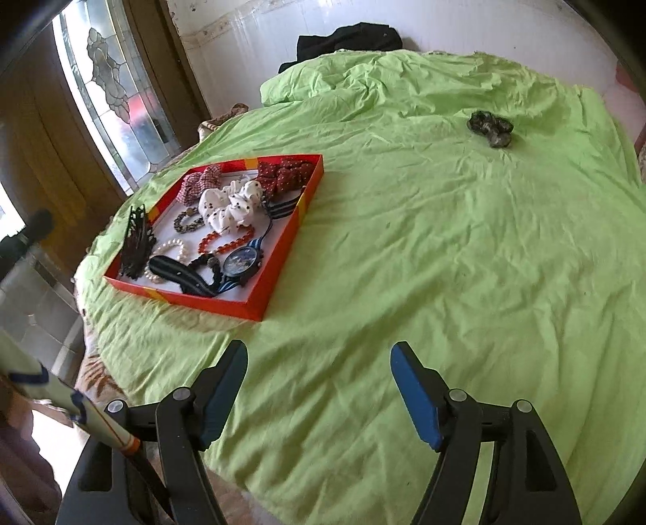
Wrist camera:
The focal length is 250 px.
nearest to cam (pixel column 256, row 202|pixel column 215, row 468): pixel column 215, row 468
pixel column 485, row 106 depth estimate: 14.3 inches
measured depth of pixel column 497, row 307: 6.6 inches
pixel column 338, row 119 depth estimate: 19.6 inches
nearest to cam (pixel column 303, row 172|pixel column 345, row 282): pixel column 345, row 282
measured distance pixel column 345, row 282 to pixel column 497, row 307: 5.4 inches
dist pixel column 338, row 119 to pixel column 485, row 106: 14.1 inches
